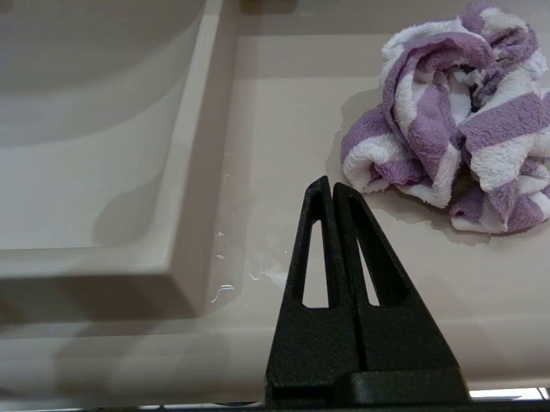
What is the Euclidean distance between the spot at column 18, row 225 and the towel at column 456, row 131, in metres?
I'd say 0.350 m.

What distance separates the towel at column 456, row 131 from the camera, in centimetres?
22.1 cm.

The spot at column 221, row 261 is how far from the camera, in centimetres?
24.5 cm or so.

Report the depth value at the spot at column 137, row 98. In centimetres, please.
Somewhere near 39.2 cm.

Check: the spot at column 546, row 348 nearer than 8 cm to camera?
no

